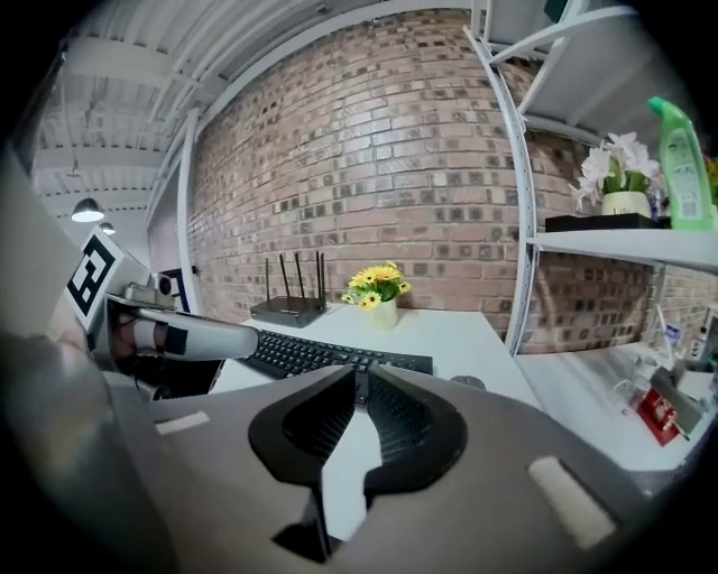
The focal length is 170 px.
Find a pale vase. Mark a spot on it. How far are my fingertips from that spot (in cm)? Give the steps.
Where the fingertips would meet: at (351, 362), depth ≈ 10.7 cm
Pale vase: at (383, 317), depth ≈ 45.8 cm
Forward = object depth - fingertip depth = 45.8 - 10.7 = 35.1 cm
Right of the fingertips ≈ 6.5 cm
Down from the fingertips ≈ 4.3 cm
Straight-line distance = √(forward² + right² + down²) = √(35.1² + 6.5² + 4.3²) = 36.0 cm
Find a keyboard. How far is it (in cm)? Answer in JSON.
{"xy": [281, 355], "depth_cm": 31.4}
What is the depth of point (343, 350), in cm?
32.6
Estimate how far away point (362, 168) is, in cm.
56.0
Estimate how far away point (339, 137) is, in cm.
56.0
